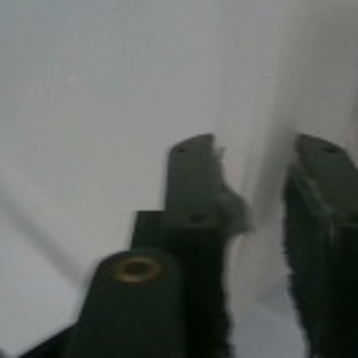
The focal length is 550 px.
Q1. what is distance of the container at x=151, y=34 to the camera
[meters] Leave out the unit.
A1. 0.121

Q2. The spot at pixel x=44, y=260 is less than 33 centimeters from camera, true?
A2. Yes

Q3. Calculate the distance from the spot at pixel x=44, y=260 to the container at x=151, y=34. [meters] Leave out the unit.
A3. 0.129

